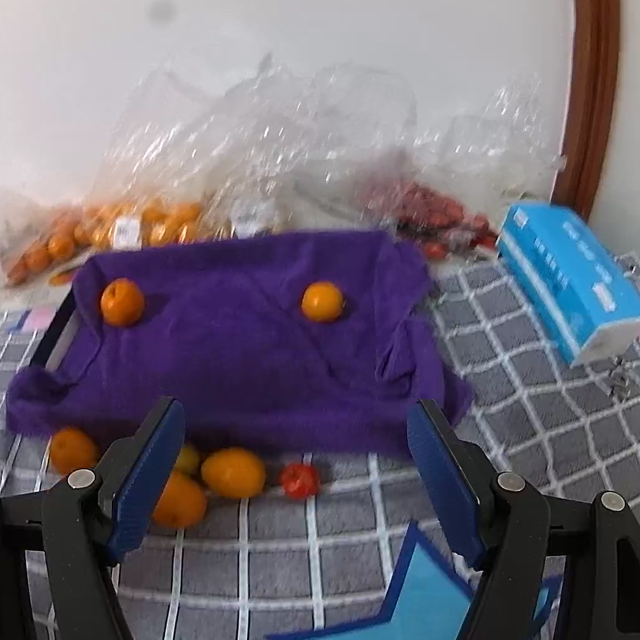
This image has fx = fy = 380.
I need to know which is nearer the camera, the orange seen at [232, 471] or the purple towel seen at [225, 340]. Reply in plain English.
Of the two, the orange seen at [232, 471] and the purple towel seen at [225, 340], the one nearest the camera is the orange.
